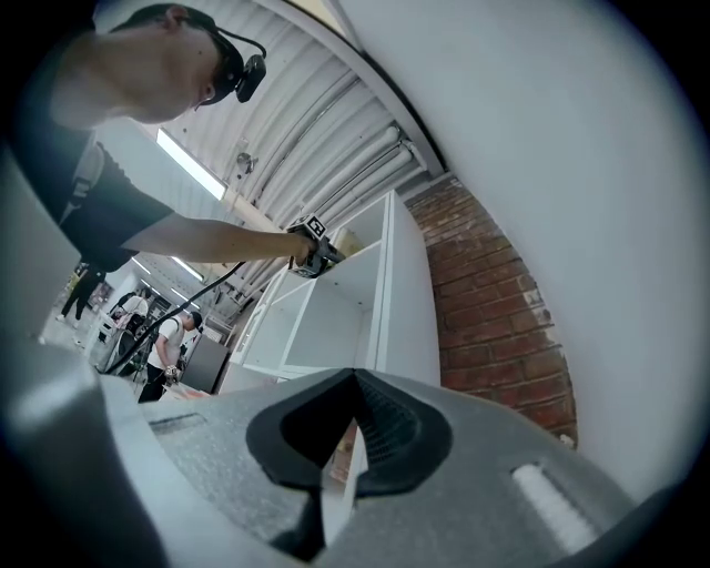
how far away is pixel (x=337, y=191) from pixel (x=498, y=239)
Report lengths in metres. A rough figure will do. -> Straight line: 1.18 m.
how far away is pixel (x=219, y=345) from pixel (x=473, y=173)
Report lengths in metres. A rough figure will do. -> Straight line: 3.61 m.
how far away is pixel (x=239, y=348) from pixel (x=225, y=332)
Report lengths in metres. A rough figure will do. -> Straight line: 3.59 m.
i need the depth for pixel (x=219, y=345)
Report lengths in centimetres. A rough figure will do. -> 225 cm.
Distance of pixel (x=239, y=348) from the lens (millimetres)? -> Estimated at 797 mm.
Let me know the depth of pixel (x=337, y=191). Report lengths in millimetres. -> Roughly 1272 mm.
